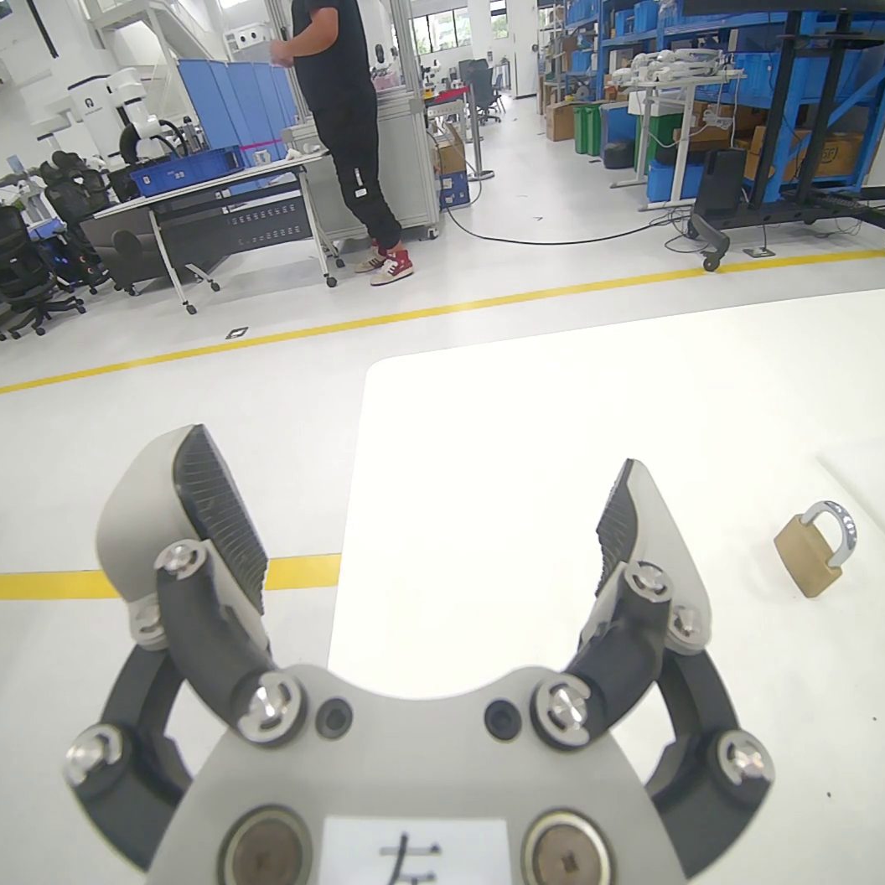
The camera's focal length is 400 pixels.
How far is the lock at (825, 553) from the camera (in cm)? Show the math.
Physical size ≈ 4.3 cm
Opposite edges: (801, 514), (840, 577)
Size in the image = √((840 - 801)² + (577 - 514)²) = 74 px
Distance = focal length · physical size / size in the image = 400 · 4.3 / 74 = 23.2 cm
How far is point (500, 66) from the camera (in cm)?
567.8
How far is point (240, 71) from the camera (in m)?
4.557
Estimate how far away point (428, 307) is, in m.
2.204
